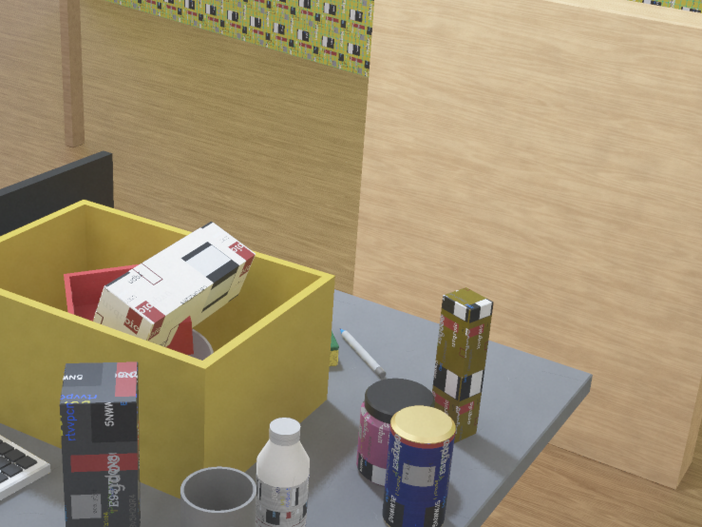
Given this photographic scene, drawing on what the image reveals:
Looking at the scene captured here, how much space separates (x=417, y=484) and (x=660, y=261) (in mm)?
1327

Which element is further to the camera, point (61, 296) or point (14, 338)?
point (61, 296)

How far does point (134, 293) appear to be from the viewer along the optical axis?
1.213 m

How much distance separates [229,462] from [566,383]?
1.600ft

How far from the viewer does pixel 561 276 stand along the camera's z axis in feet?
8.042

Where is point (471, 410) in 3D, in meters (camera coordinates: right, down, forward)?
(0.142, 0.172, 1.332)

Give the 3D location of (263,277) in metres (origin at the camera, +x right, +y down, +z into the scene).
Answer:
(-0.106, 0.017, 1.371)

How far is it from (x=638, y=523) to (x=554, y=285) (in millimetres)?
529

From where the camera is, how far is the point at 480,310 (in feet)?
4.166

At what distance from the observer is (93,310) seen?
134.4cm

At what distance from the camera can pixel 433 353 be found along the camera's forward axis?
1.526 metres

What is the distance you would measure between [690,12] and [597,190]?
39.5 centimetres

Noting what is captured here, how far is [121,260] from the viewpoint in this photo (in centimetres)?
147.8

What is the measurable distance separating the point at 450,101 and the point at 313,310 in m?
1.238

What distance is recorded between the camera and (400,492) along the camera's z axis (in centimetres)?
115.5

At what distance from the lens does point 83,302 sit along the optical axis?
1348 millimetres

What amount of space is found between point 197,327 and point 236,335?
60 millimetres

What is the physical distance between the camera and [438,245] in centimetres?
258.9

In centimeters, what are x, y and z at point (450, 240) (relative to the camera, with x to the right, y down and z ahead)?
(22.6, -5.3, 256.7)
